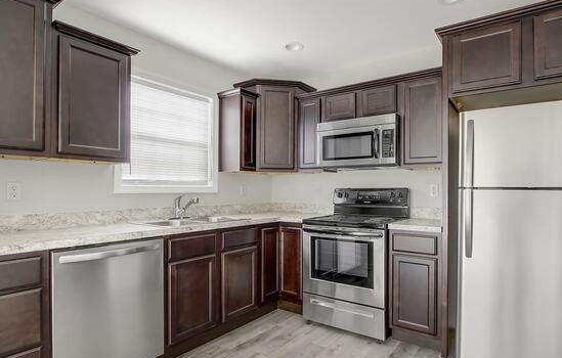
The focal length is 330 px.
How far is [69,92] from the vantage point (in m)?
2.19

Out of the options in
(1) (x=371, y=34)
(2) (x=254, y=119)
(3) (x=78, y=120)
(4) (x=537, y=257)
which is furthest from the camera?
(2) (x=254, y=119)

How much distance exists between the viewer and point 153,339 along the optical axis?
2.27 meters

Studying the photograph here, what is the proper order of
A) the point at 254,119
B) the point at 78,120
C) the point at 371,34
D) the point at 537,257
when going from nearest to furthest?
the point at 537,257
the point at 78,120
the point at 371,34
the point at 254,119

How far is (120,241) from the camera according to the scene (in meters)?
2.13

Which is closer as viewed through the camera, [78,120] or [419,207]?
[78,120]

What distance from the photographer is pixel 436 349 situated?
2472 mm

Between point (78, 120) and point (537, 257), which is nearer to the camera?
point (537, 257)

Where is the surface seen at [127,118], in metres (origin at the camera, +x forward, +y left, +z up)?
(2.52, 1.12, 0.45)

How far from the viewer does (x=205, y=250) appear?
8.63 feet

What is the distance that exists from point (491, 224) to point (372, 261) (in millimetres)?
976

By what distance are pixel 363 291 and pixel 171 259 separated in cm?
156

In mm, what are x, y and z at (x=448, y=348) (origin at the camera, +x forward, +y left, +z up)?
(2463, -1321, -1331)

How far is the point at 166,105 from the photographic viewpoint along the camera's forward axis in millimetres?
3261

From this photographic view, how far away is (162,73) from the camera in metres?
3.19

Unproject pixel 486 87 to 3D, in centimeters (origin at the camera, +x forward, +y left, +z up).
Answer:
(218, -140, 62)

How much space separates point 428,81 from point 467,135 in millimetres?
830

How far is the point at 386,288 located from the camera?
263 centimetres

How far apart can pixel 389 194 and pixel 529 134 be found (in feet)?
4.72

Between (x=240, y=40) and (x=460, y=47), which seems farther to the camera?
(x=240, y=40)

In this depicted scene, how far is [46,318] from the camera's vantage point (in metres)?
1.82

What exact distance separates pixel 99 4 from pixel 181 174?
1.52 m

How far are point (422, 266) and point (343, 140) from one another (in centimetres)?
137
